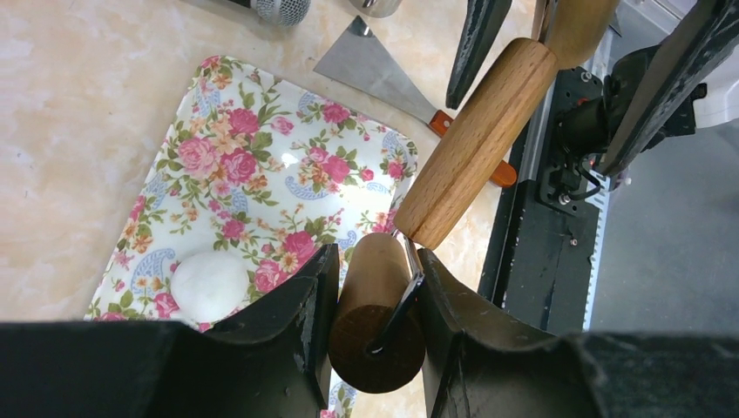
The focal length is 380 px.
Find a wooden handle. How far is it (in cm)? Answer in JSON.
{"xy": [485, 128], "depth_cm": 14.4}
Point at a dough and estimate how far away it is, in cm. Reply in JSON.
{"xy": [208, 283], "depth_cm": 28.0}
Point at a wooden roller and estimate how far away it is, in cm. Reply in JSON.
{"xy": [378, 274], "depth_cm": 12.4}
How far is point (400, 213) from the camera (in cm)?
15.6
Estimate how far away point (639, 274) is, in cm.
49.2
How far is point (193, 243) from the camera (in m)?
0.30
